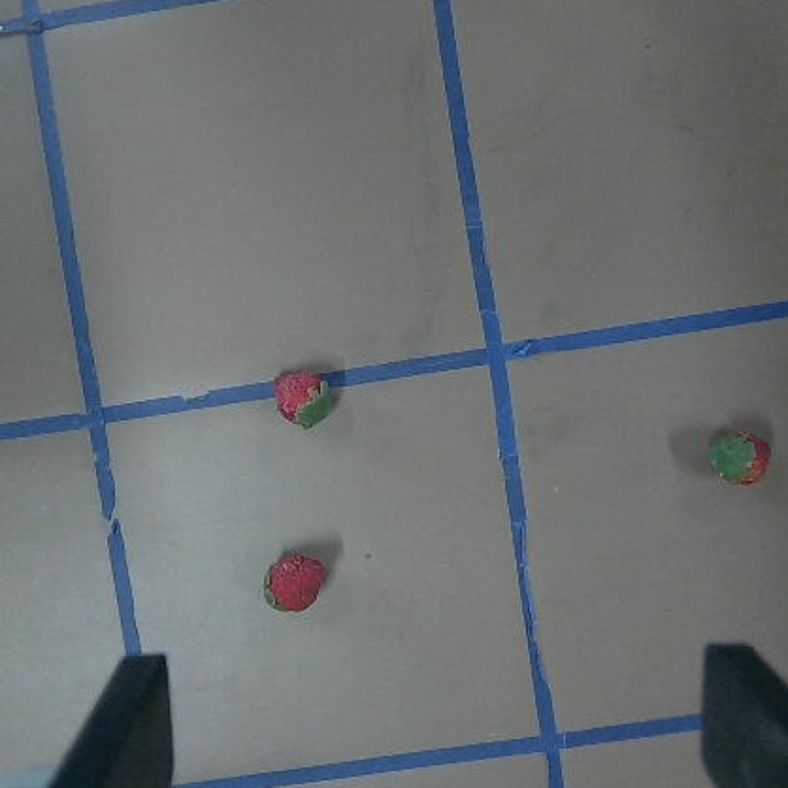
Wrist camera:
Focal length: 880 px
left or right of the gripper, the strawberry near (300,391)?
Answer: Left.
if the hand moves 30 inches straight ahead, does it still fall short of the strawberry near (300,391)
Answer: No.
